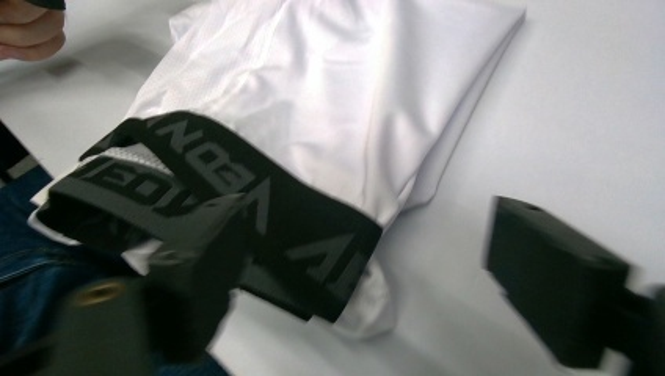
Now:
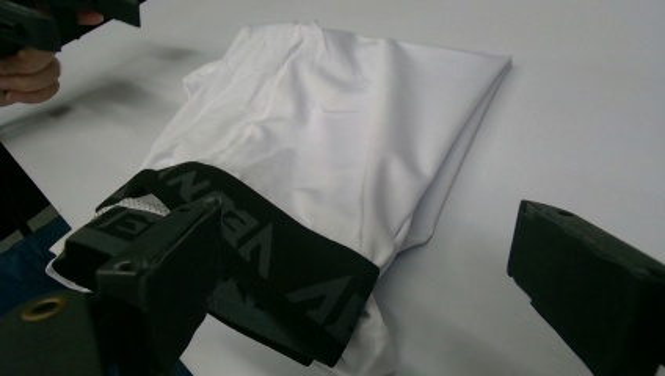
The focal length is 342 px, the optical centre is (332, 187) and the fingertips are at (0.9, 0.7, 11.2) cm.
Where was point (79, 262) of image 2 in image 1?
[64, 211]
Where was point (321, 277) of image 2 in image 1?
[322, 235]
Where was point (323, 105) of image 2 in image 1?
[323, 55]
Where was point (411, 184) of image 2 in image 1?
[417, 141]
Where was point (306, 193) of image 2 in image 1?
[305, 147]
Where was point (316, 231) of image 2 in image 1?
[316, 187]
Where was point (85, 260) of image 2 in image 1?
[70, 210]
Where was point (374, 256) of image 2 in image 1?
[377, 214]
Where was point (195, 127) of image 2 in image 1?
[184, 74]
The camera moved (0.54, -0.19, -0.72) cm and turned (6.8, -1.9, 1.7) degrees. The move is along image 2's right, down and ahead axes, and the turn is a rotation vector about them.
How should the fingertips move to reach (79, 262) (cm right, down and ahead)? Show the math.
In image 1: (64, 211)
Lens distortion: small
With the camera's turn undone = (64, 211) rotated by (-6.8, 1.9, -1.7) degrees = (79, 259)
Disparity in y = 259 − 262 = -3 px, too small to triangulate
Depth ≈ 15.0 cm
Right of the camera = (x − centre x) × depth / focal length = (79 − 332) × 15.0 / 342 = -11.1 cm
Down from the camera = (y − centre y) × depth / focal length = (262 − 187) × 15.0 / 342 = 3.3 cm
Offset = (right, down, depth) − fingertips = (-11.1, 3.3, 15.0) − (0.9, 0.7, 11.2) = (-12.0, 2.6, 3.8) cm
If I closed now, would that point be between the fingertips? no
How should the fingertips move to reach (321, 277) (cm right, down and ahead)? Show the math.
In image 1: (322, 235)
Lens distortion: small
With the camera's turn undone = (322, 235) rotated by (-6.8, 1.9, -1.7) degrees = (335, 277)
Disparity in x = 335 − 321 = 14 px
Pixels from centre = 335 − 332 = 3 px
Depth = (focal length × move right − pixels from centre × move ahead) / disparity = (342 × 0.54 − 3 × (-0.72)) / 14 = (184.68 − (-2.16)) / 14 = 186.84 / 14 = 13.3 cm
Right of the camera = (x − centre x) × depth / focal length = (321 − 332) × 13.3 / 342 = -0.4 cm
Down from the camera = (y − centre y) × depth / focal length = (277 − 187) × 13.3 / 342 = 3.5 cm
Offset = (right, down, depth) − fingertips = (-0.4, 3.5, 13.3) − (0.9, 0.7, 11.2) = (-1.3, 2.8, 2.1) cm
If I closed now, would that point be between the fingertips? no
